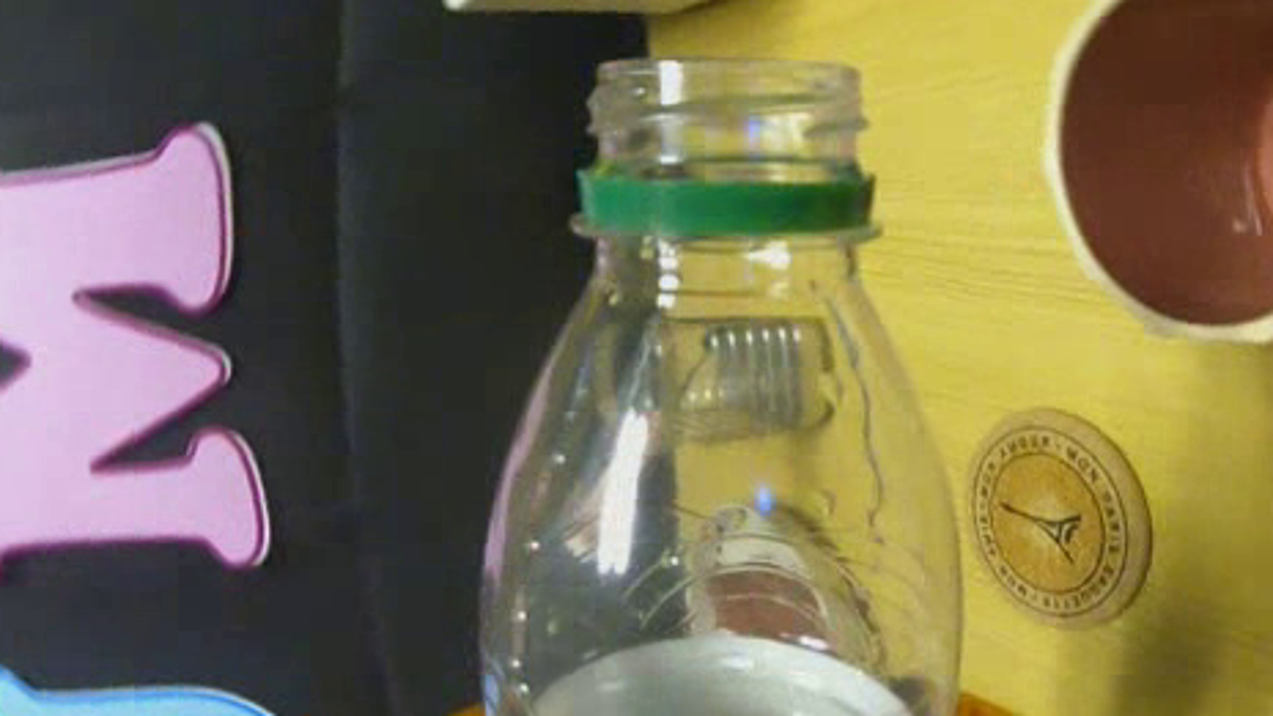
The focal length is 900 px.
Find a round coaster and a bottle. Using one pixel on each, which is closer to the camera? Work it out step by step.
Round coaster: pixel (1065, 539), depth ≈ 32.5 cm
Bottle: pixel (722, 580), depth ≈ 8.8 cm
Comparison: 8.8 < 32.5
Closer: bottle
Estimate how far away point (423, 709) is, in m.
0.641
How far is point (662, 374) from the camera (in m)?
0.090
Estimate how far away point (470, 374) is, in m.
0.658
